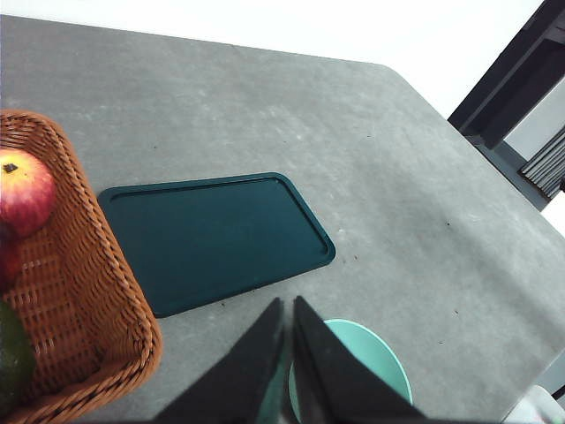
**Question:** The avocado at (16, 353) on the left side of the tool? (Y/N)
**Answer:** Y

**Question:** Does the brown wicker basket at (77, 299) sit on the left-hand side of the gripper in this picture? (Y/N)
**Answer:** Y

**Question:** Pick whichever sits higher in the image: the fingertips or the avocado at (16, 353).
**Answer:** the fingertips

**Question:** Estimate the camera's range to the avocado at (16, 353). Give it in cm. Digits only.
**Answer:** 26.6

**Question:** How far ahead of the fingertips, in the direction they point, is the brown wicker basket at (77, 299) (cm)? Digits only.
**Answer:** 19.3

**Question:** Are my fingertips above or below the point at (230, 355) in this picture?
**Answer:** above

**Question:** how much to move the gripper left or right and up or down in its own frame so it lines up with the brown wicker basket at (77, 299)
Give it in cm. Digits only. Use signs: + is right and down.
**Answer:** (-18.3, 12.1)

